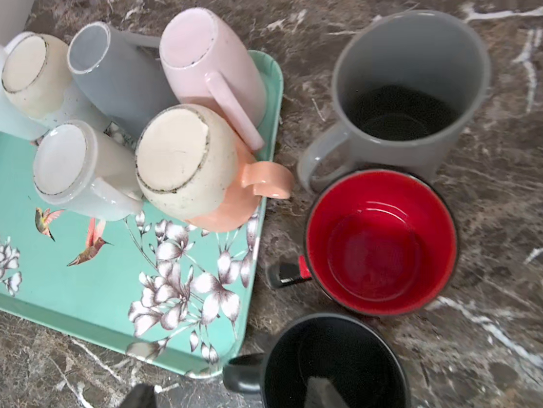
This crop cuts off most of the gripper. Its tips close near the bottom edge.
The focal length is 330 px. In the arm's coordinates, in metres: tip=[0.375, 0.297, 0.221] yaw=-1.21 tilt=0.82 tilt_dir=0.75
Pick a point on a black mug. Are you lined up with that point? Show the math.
Black mug: at (327, 345)
Spot straight below the gripper: (319, 341)
Gap right in the picture: about 0.006 m
Gap up in the picture: about -0.003 m
Picture right, in the arm's axes = (cos(yaw), sin(yaw)) = (cos(-1.21), sin(-1.21)) = (0.353, -0.936)
Picture up, in the arm's axes = (-sin(yaw), cos(yaw)) = (0.936, 0.353)
Move = gap right * picture right + gap up * picture up = 0.006 * (0.353, -0.936) + (-0.003) * (0.936, 0.353) = (-0.001, -0.007) m
Target = tip + move = (0.375, 0.297) + (-0.001, -0.007) = (0.374, 0.290) m
Length of the move = sqrt((-0.001)^2 + (-0.007)^2) = 0.007 m
Lined up (within 0.02 m)? 0.007 < 0.02, so yes
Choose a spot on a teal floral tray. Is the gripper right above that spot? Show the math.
Teal floral tray: at (149, 293)
Spot straight below the gripper: (319, 341)
Gap right in the picture: about -0.173 m
Gap up in the picture: about 0.041 m
Picture right, in the arm's axes = (cos(yaw), sin(yaw)) = (cos(-1.21), sin(-1.21)) = (0.353, -0.936)
Picture up, in the arm's axes = (-sin(yaw), cos(yaw)) = (0.936, 0.353)
Move = gap right * picture right + gap up * picture up = -0.173 * (0.353, -0.936) + 0.041 * (0.936, 0.353) = (-0.023, 0.176) m
Target = tip + move = (0.375, 0.297) + (-0.023, 0.176) = (0.352, 0.473) m
Length of the move = sqrt((-0.023)^2 + 0.176^2) = 0.177 m
Lined up (within 0.02 m)? 0.177 >= 0.02, so no
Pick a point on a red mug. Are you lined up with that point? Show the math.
Red mug: at (379, 240)
Spot straight below the gripper: (319, 341)
Gap right in the picture: about 0.055 m
Gap up in the picture: about 0.074 m
Picture right, in the arm's axes = (cos(yaw), sin(yaw)) = (cos(-1.21), sin(-1.21)) = (0.353, -0.936)
Picture up, in the arm's axes = (-sin(yaw), cos(yaw)) = (0.936, 0.353)
Move = gap right * picture right + gap up * picture up = 0.055 * (0.353, -0.936) + 0.074 * (0.936, 0.353) = (0.089, -0.025) m
Target = tip + move = (0.375, 0.297) + (0.089, -0.025) = (0.464, 0.272) m
Length of the move = sqrt(0.089^2 + (-0.025)^2) = 0.092 m
Lined up (within 0.02 m)? 0.092 >= 0.02, so no
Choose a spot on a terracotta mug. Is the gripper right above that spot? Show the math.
Terracotta mug: at (204, 181)
Spot straight below the gripper: (319, 341)
Gap right in the picture: about -0.063 m
Gap up in the picture: about 0.109 m
Picture right, in the arm's axes = (cos(yaw), sin(yaw)) = (cos(-1.21), sin(-1.21)) = (0.353, -0.936)
Picture up, in the arm's axes = (-sin(yaw), cos(yaw)) = (0.936, 0.353)
Move = gap right * picture right + gap up * picture up = -0.063 * (0.353, -0.936) + 0.109 * (0.936, 0.353) = (0.080, 0.097) m
Target = tip + move = (0.375, 0.297) + (0.080, 0.097) = (0.455, 0.394) m
Length of the move = sqrt(0.080^2 + 0.097^2) = 0.126 m
Lined up (within 0.02 m)? 0.126 >= 0.02, so no
